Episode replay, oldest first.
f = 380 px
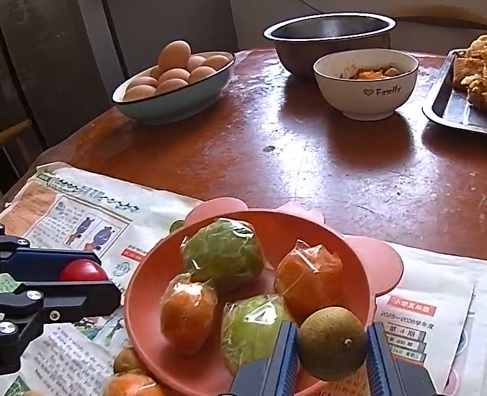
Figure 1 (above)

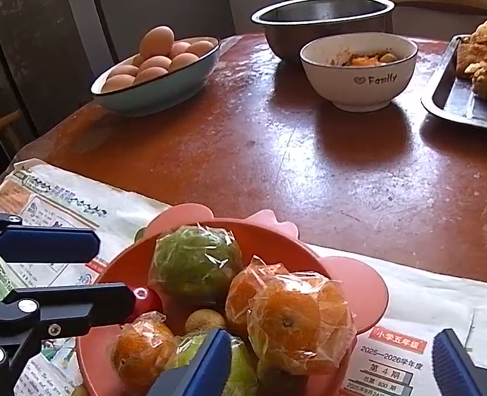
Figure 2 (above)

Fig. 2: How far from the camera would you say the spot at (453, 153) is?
The spot at (453, 153) sits about 0.272 meters away.
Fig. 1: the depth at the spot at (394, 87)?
Approximately 0.337 meters.
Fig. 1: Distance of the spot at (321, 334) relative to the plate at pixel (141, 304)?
0.157 meters
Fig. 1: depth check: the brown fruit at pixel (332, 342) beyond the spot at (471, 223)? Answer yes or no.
no
